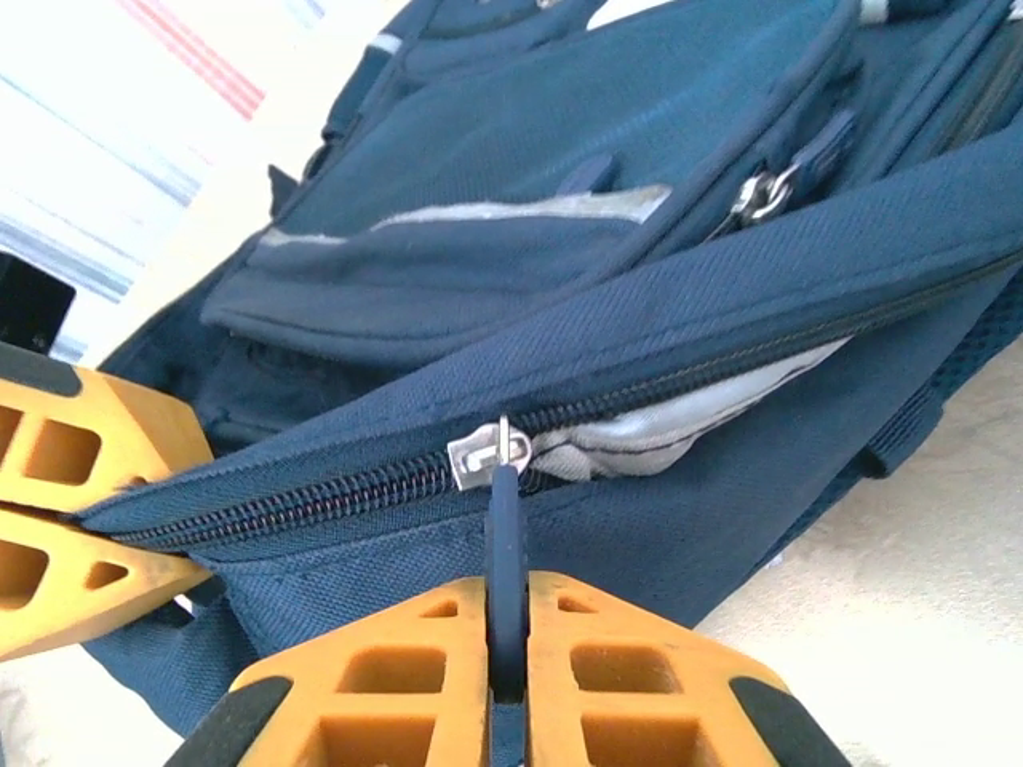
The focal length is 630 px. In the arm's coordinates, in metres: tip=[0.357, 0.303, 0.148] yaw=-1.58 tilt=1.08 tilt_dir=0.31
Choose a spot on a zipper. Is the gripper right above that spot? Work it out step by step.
Zipper: at (459, 467)
Spot straight below the gripper: (735, 684)
Error right in the image ≈ -0.005 m
Error up in the image ≈ 0.022 m
Image right, in the arm's axes = (cos(yaw), sin(yaw)) = (cos(-1.58), sin(-1.58)) = (-0.009, -1.000)
Image up, in the arm's axes = (-sin(yaw), cos(yaw)) = (1.000, -0.009)
Move = error right × image right + error up × image up = -0.005 × (-0.009, -1.000) + 0.022 × (1.000, -0.009) = (0.022, 0.005) m
Target = tip + move = (0.357, 0.303) + (0.022, 0.005) = (0.379, 0.308) m
Length of the move = √(0.022² + 0.005²) = 0.023 m
Lined up (within 0.02 m)? 0.023 ≥ 0.02, so no
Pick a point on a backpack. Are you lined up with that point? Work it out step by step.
Backpack: at (705, 350)
Spot straight below the gripper: (735, 684)
Error right in the image ≈ 0.034 m, after correcting for the viewing angle (in raw pixels, the point is left of the landing spot)
Error up in the image ≈ 0.038 m
Image right, in the arm's axes = (cos(yaw), sin(yaw)) = (cos(-1.58), sin(-1.58)) = (-0.009, -1.000)
Image up, in the arm's axes = (-sin(yaw), cos(yaw)) = (1.000, -0.009)
Move = error right × image right + error up × image up = 0.034 × (-0.009, -1.000) + 0.038 × (1.000, -0.009) = (0.038, -0.034) m
Target = tip + move = (0.357, 0.303) + (0.038, -0.034) = (0.395, 0.269) m
Length of the move = √(0.038² + (-0.034)²) = 0.051 m
Lined up (within 0.02 m)? 0.051 ≥ 0.02, so no
